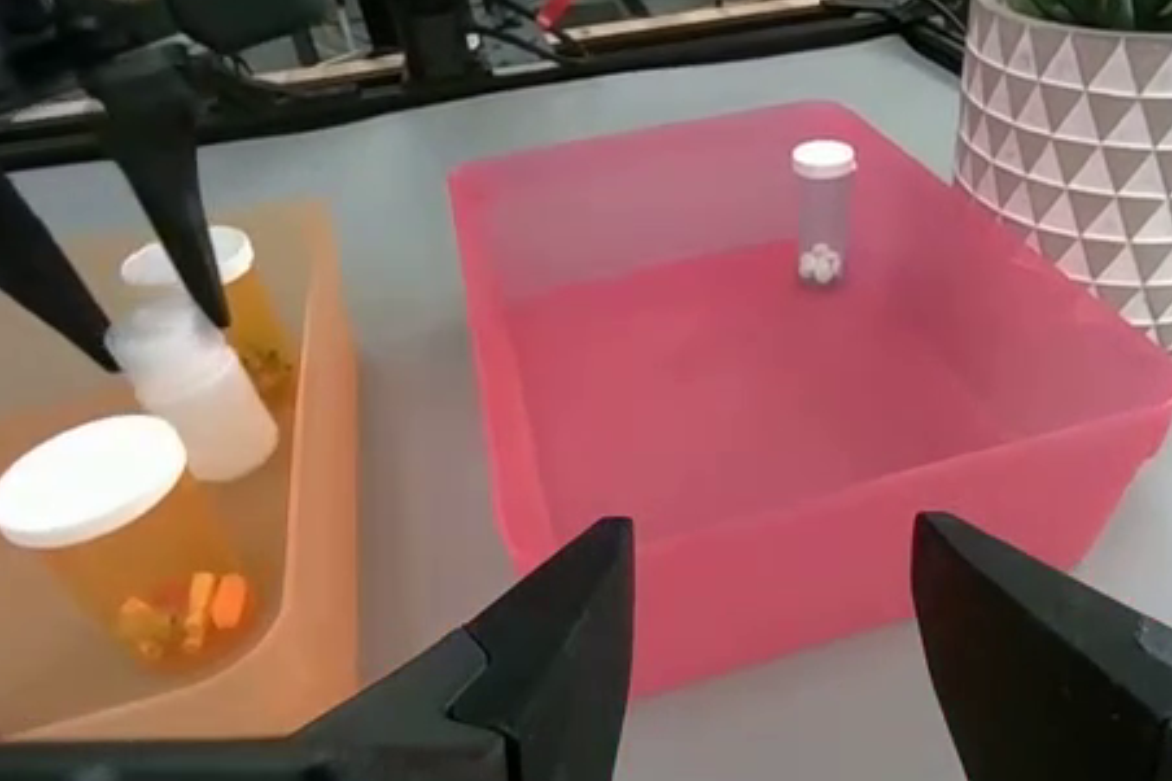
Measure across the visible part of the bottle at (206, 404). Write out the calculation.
Actual size ≈ 6.7 cm
Endpoints: (136, 310), (254, 468)
Size in the image = √((254 − 136)² + (468 − 310)²) = 197 px
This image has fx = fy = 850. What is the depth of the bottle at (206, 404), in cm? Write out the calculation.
Depth = focal length × actual size ÷ size in the image = 850 × 6.7 ÷ 197 = 28.9 cm
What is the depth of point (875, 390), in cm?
33.0
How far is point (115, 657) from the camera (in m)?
0.255
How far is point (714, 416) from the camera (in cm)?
32.5
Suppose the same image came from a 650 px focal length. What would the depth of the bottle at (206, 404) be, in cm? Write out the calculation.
Depth = focal length × actual size ÷ size in the image = 650 × 6.7 ÷ 197 = 22.1 cm
